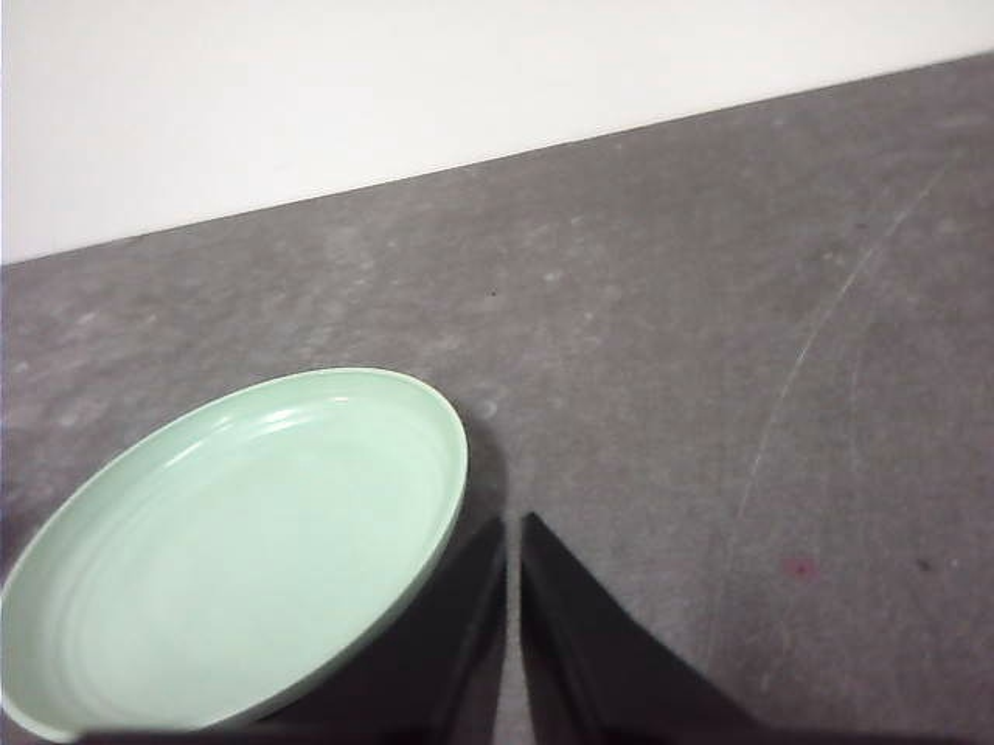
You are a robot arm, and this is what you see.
Input: Question for the scene: gripper goes 11 cm ahead in its facing direction — is the green plate near <235, 550> still beyond it? Answer yes or no.
Output: yes
Input: Right or left: which way to slide the gripper toward the green plate near <235, 550>? Answer in a sentence.
Output: In the photo, the green plate near <235, 550> is found to the left of the gripper.
